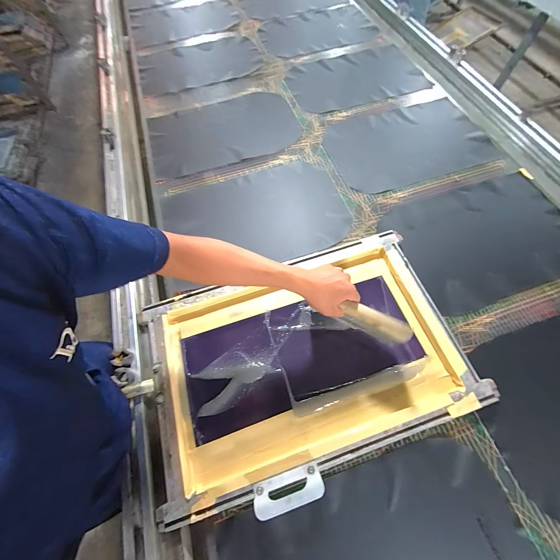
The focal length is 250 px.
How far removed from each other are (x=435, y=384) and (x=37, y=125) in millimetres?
2772

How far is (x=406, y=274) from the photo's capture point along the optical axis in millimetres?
609

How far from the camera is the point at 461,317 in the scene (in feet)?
1.928

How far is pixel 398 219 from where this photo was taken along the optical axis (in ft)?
2.297

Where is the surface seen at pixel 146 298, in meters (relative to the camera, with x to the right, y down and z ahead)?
(-0.341, 0.047, 0.641)

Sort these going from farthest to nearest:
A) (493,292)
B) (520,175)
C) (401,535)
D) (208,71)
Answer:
1. (208,71)
2. (520,175)
3. (493,292)
4. (401,535)

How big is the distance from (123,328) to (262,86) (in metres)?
1.008

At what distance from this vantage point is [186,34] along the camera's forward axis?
114.7 cm

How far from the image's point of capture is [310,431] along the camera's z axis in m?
0.501

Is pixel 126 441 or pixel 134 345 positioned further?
pixel 134 345

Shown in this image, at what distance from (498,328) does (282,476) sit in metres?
0.567

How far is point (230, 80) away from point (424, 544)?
1.452 m

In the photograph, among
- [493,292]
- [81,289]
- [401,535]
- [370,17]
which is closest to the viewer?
[81,289]

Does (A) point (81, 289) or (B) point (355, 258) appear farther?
(B) point (355, 258)

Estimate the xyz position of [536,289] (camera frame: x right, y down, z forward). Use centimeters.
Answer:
(61.9, 2.4, 60.6)

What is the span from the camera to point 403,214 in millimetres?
707

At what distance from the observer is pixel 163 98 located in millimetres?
963

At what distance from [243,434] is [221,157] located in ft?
2.577

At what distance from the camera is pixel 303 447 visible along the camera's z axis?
0.487 m

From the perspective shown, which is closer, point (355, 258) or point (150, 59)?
point (355, 258)

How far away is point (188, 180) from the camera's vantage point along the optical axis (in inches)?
31.10

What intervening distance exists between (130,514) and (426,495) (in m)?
0.541

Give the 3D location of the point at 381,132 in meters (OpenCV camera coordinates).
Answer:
(0.343, -0.500, 0.850)
